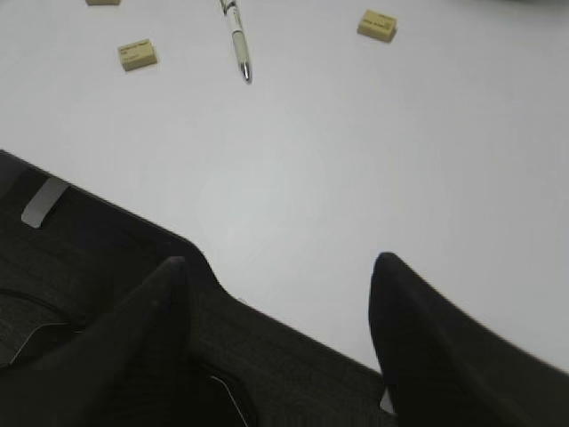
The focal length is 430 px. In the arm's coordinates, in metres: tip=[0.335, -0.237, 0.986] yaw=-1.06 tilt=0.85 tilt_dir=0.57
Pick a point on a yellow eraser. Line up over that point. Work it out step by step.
Yellow eraser: pixel (376, 26)
Where the gripper would land: (305, 378)
Offset right in the picture ≈ 0.083 m
Offset up in the picture ≈ 0.288 m
Picture right, in the arm's axes = (cos(yaw), sin(yaw)) = (cos(-1.06), sin(-1.06)) = (0.489, -0.872)
Picture up, in the arm's axes = (-sin(yaw), cos(yaw)) = (0.872, 0.489)
Move = offset right × picture right + offset up × picture up = 0.083 × (0.489, -0.872) + 0.288 × (0.872, 0.489) = (0.292, 0.068) m
New position = tip + move = (0.335, -0.237) + (0.292, 0.068) = (0.627, -0.169) m
Distance to move = √(0.292² + 0.068²) = 0.300 m
Already lined up (within 0.02 m)? 0.300 ≥ 0.02, so no
